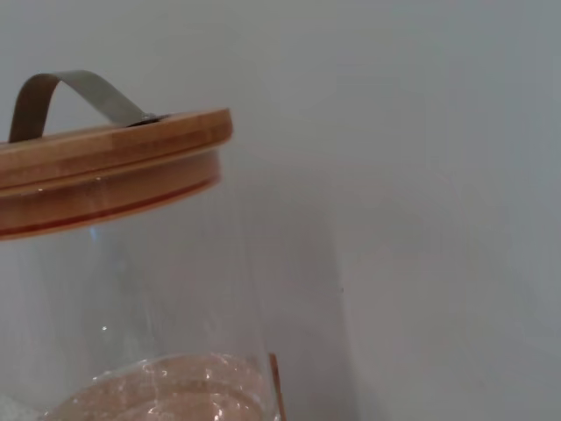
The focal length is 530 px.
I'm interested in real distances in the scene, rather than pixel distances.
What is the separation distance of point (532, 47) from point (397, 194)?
12.3cm

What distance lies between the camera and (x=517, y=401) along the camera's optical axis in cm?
38.6

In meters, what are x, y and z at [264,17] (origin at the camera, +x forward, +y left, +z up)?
(0.379, 0.016, 0.138)

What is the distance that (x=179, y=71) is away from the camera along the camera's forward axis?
41.4cm

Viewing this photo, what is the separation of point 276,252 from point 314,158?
84mm

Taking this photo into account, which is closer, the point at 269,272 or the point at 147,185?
the point at 147,185

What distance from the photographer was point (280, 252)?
423mm

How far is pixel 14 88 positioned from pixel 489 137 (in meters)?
0.400

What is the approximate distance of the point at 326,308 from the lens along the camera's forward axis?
0.421m

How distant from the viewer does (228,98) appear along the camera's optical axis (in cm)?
40.5

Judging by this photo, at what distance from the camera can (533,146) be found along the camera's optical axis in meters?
0.339

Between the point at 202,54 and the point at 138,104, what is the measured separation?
0.236ft

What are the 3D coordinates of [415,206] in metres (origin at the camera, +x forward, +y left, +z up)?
(0.374, -0.091, 0.004)

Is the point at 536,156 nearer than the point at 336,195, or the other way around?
the point at 536,156

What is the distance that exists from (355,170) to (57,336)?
1.089 feet

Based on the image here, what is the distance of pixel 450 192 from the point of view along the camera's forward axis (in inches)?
14.31

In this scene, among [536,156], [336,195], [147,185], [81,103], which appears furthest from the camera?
[81,103]

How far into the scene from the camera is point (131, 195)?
214mm

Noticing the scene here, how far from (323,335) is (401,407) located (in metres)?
0.081

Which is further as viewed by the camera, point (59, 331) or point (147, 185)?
point (59, 331)

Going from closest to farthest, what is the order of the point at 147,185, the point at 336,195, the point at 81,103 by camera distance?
the point at 147,185 < the point at 336,195 < the point at 81,103

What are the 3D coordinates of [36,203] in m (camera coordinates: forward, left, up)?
(0.205, 0.096, 0.003)

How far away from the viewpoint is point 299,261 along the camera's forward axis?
419 millimetres
